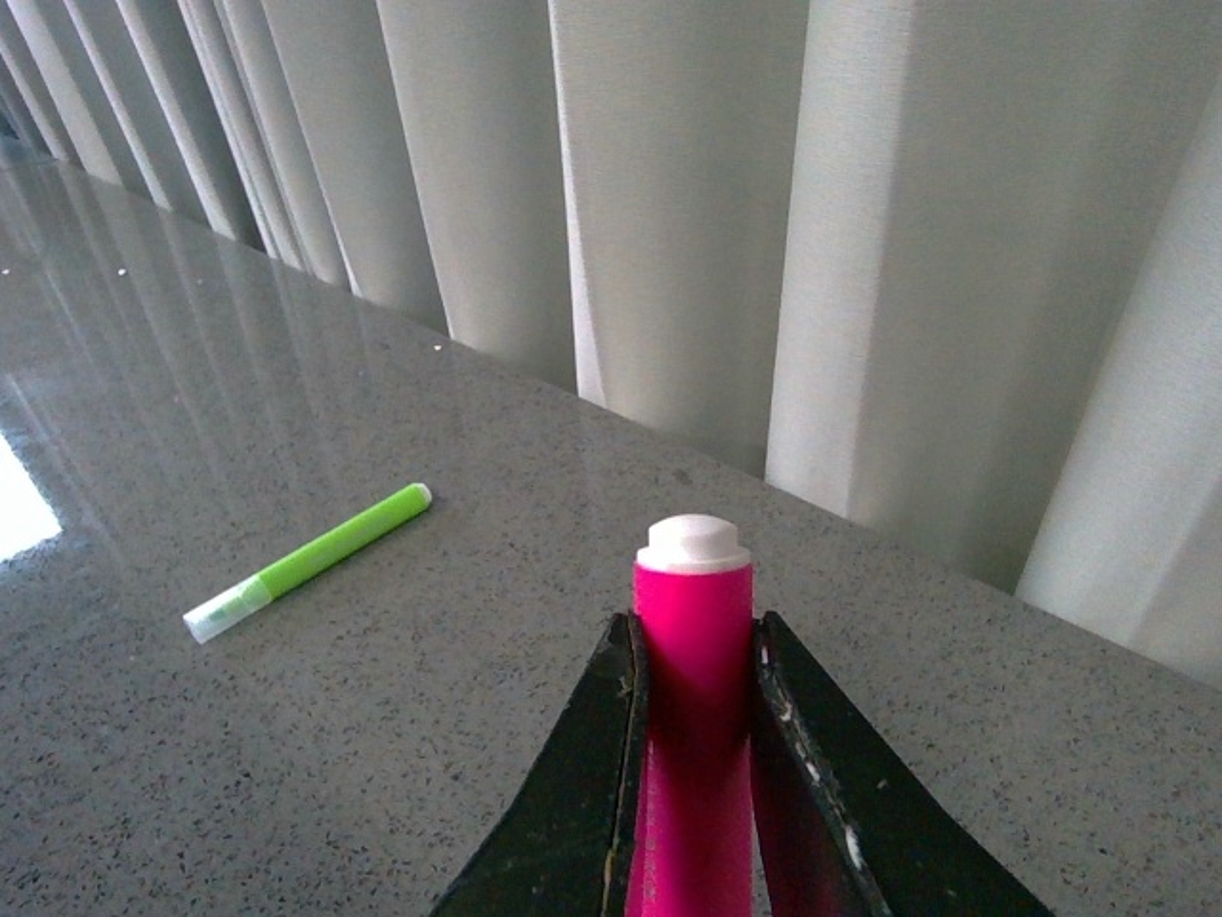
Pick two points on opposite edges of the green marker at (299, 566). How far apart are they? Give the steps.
Physical size ≈ 13.4 cm
Endpoints: (192, 630), (429, 490)
Size in the image = √((429 − 192)² + (630 − 490)²) = 275 px
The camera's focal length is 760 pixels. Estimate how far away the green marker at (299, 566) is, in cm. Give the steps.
Depth = focal length × physical size ÷ size in the image = 760 × 13.4 ÷ 275 = 37.0 cm
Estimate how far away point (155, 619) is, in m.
0.370
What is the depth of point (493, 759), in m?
0.299
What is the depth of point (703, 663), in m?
0.091
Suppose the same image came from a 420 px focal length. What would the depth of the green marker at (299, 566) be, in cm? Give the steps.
Depth = focal length × physical size ÷ size in the image = 420 × 13.4 ÷ 275 = 20.5 cm
